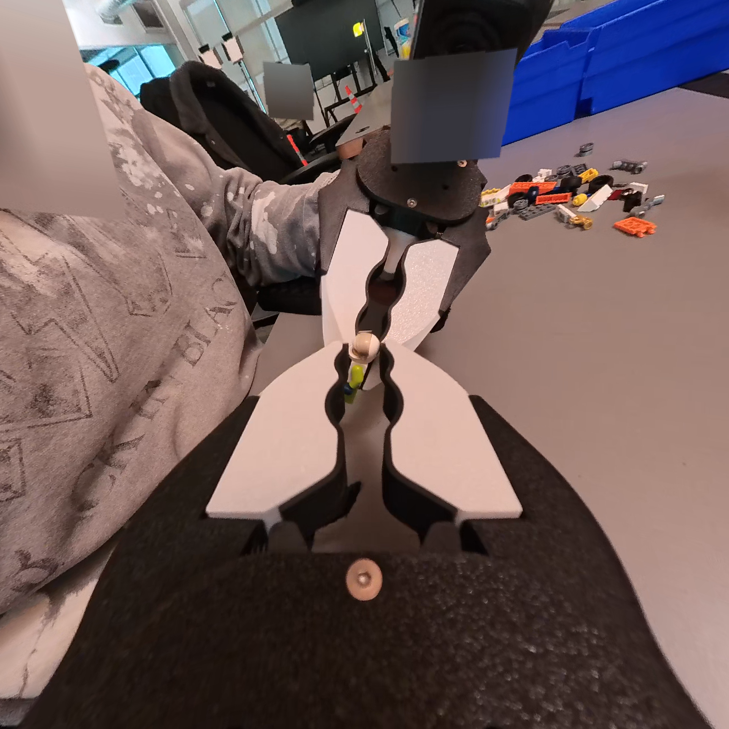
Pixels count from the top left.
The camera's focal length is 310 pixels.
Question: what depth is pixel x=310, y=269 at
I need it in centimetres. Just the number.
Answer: 35.1

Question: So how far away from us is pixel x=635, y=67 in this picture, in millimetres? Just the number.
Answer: 428

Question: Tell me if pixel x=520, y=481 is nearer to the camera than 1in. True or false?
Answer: false

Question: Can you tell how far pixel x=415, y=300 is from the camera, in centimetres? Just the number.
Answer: 15.5

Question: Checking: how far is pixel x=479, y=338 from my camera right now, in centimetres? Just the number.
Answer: 24.3

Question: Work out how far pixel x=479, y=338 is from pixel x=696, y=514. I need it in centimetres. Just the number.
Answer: 15.0

